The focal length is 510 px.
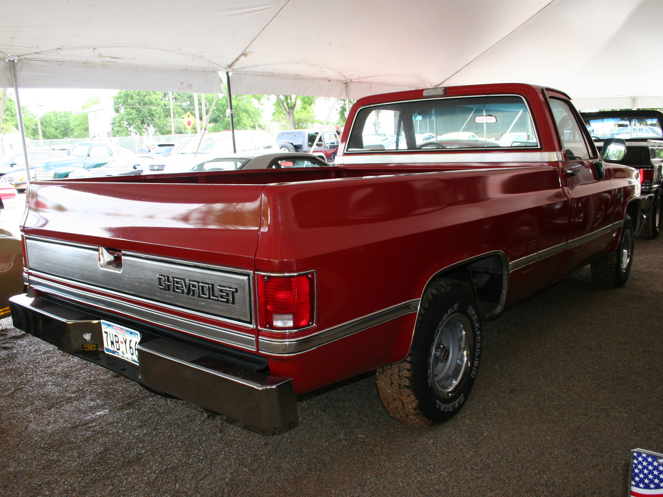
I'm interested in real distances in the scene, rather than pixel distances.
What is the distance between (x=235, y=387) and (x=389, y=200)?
96cm

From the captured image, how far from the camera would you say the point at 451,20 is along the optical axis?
29.8ft

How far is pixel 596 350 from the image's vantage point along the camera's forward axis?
3.62 metres

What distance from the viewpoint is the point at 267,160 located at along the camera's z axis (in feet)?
26.4

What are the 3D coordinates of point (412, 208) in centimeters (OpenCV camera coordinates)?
(35, -17, 223)

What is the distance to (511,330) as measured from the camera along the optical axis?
13.4 feet

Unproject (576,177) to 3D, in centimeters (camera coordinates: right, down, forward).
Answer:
(178, -51, 369)

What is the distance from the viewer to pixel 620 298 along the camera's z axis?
4.81 meters

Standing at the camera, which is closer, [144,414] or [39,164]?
[144,414]

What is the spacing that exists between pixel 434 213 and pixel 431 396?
0.91m

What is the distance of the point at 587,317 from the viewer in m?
4.30

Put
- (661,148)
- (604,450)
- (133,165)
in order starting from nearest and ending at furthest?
1. (604,450)
2. (661,148)
3. (133,165)

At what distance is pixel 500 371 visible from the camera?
3.35 metres

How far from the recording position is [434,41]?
9.82 m

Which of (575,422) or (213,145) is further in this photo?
(213,145)

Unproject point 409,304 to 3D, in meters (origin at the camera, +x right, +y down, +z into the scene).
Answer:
(0.34, 0.24, 2.23)

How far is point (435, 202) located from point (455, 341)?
86cm

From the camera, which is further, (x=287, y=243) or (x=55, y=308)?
(x=55, y=308)

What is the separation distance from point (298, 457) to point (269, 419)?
840 mm

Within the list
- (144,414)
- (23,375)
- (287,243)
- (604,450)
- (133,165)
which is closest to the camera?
(287,243)

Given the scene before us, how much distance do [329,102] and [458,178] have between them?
3376 cm

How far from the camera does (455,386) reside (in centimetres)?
275

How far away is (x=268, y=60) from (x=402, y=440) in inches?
307
